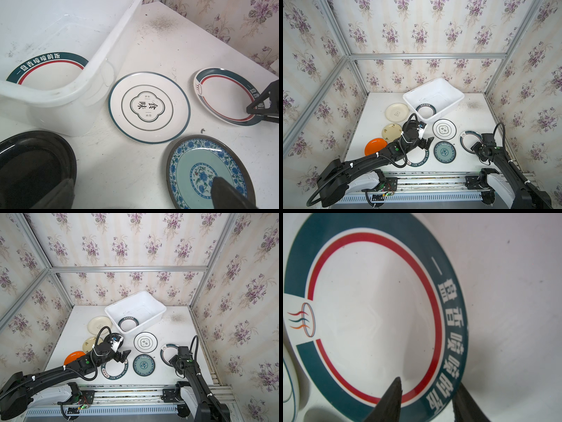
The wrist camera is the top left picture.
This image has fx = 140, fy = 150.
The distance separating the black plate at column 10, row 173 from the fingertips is 9.6 in.
